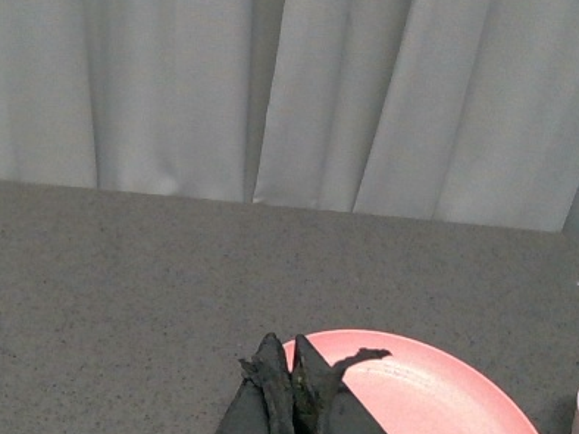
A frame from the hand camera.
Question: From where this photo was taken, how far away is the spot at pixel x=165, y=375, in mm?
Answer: 468 mm.

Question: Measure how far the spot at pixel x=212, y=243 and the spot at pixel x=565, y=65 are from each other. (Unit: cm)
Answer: 42.4 cm.

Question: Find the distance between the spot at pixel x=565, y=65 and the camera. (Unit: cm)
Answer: 66.9 cm.

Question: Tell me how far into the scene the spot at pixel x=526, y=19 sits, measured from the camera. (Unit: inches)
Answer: 25.4 in.

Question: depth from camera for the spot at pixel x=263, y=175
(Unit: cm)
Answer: 72.0 cm.

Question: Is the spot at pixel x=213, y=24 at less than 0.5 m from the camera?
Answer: No.

